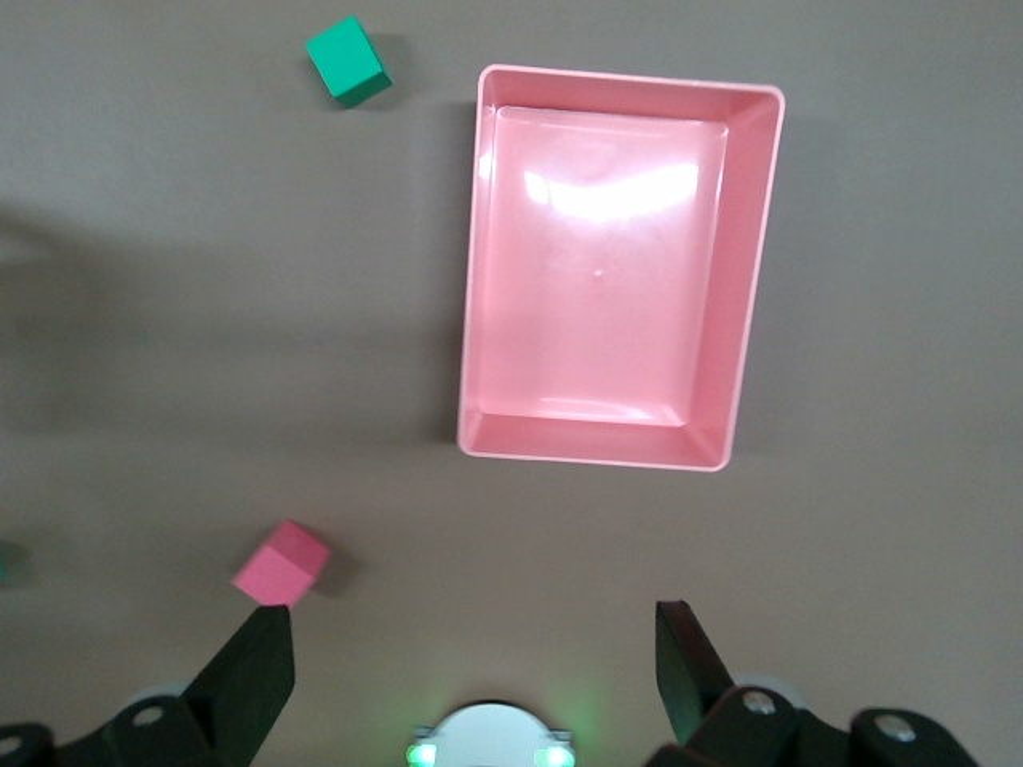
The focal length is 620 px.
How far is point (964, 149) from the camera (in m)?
0.58
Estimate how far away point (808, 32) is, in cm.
55.4
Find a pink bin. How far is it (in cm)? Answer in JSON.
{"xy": [624, 187], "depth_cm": 58.7}
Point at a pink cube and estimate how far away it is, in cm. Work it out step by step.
Location: (285, 566)
Edge pixels: (259, 549), (307, 587)
Size in pixels = √((307 - 259)² + (587 - 549)²) = 61 px
Physical size ≈ 6.2 cm
Distance from the camera = focal length · physical size / size in pixels = 620 · 6.2 / 61 = 63.0 cm
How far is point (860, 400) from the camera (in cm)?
63.8
